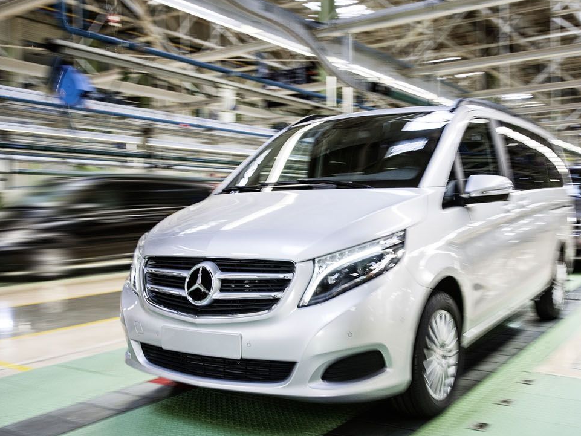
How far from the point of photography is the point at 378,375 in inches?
99.2

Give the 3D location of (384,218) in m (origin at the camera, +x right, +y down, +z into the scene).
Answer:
(0.43, 0.00, 2.67)

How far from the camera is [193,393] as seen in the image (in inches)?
137

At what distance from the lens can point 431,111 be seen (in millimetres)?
3597

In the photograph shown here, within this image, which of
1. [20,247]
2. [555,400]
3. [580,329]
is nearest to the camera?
[555,400]

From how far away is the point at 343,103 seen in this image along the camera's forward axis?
489 inches

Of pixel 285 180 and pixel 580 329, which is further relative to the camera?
pixel 580 329

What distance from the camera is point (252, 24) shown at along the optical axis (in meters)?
8.09

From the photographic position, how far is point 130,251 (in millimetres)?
9906

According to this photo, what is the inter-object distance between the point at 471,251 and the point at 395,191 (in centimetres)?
60

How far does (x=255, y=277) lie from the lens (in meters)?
2.54

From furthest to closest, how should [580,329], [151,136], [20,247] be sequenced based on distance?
1. [151,136]
2. [20,247]
3. [580,329]

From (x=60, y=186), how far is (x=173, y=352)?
23.4 feet

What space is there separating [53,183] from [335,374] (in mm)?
7918

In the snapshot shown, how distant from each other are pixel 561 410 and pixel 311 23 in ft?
25.4

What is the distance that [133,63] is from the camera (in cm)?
830

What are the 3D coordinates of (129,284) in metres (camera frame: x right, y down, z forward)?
(-0.84, 0.35, 3.18)

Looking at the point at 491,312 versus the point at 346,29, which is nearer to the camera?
the point at 491,312

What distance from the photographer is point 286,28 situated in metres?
8.53

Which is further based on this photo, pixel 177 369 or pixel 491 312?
pixel 491 312

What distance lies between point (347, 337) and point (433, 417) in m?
0.88

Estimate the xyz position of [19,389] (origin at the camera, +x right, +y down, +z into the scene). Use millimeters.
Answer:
(-1651, 1049, 3775)

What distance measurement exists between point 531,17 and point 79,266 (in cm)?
1075
